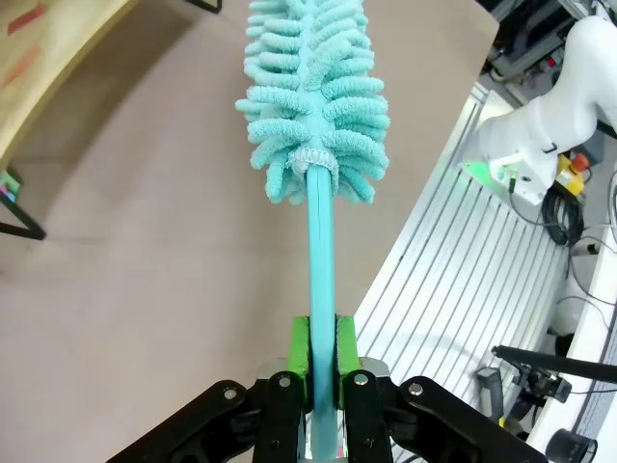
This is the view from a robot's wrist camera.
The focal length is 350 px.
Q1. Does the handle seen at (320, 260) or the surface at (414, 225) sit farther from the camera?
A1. surface at (414, 225)

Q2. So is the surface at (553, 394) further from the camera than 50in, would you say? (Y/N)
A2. N

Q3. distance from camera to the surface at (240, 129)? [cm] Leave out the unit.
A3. 43

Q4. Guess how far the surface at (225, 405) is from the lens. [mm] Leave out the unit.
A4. 89

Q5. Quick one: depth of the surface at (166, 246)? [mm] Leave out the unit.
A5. 395

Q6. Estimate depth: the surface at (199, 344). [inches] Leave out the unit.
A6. 15

